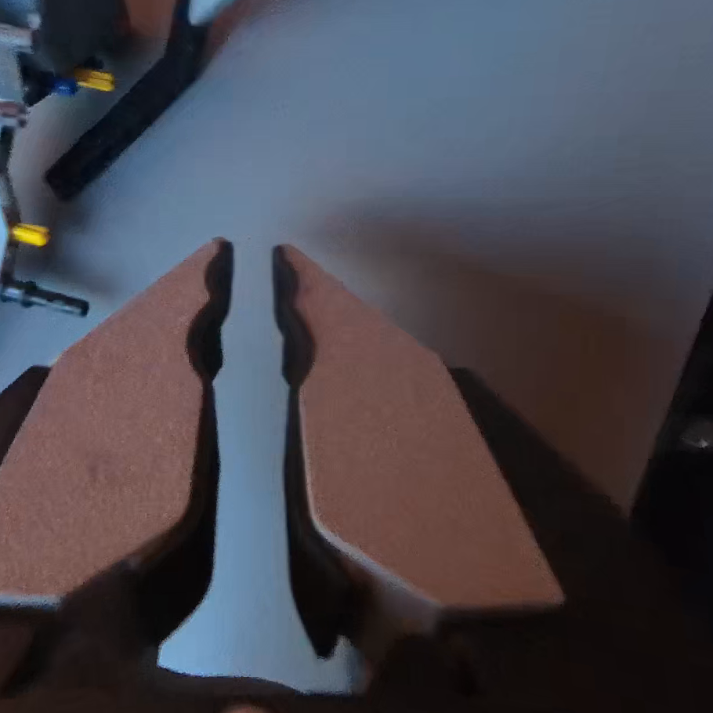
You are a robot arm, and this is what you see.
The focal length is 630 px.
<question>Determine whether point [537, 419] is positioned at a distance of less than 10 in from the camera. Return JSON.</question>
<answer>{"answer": true}</answer>
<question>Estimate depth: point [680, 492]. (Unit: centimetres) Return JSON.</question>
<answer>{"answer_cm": 23.9}</answer>
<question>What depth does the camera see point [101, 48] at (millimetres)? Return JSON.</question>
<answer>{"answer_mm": 162}</answer>
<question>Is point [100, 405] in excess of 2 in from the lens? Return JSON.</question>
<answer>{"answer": true}</answer>
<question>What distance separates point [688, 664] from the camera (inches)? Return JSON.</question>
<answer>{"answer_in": 2.7}</answer>
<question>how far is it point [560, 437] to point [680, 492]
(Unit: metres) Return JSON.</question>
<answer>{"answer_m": 0.104}</answer>
